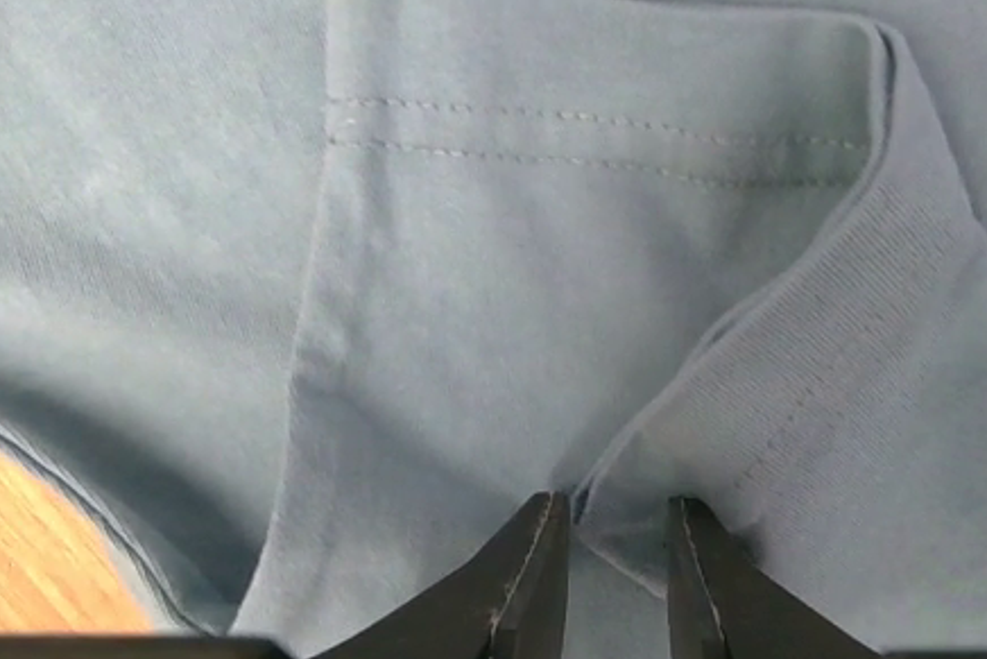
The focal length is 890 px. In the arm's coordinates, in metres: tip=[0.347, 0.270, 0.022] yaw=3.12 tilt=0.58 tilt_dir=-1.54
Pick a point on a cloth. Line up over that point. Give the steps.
Cloth: pixel (879, 209)
Spot straight below the gripper: (611, 518)
Error right in the picture ≈ 0.039 m
Error up in the picture ≈ 0.052 m
Picture right, in the arm's axes = (cos(yaw), sin(yaw)) = (cos(3.12), sin(3.12)) = (-1.000, 0.022)
Picture up, in the arm's axes = (-sin(yaw), cos(yaw)) = (-0.022, -1.000)
Move = error right · picture right + error up · picture up = 0.039 · (-1.000, 0.022) + 0.052 · (-0.022, -1.000) = (-0.040, -0.051) m
Goal = tip + move = (0.347, 0.270) + (-0.040, -0.051) = (0.307, 0.219) m
Distance to move = √((-0.040)² + (-0.051)²) = 0.065 m
Lined up before the move (within 0.02 m)? 0.065 ≥ 0.02, so no
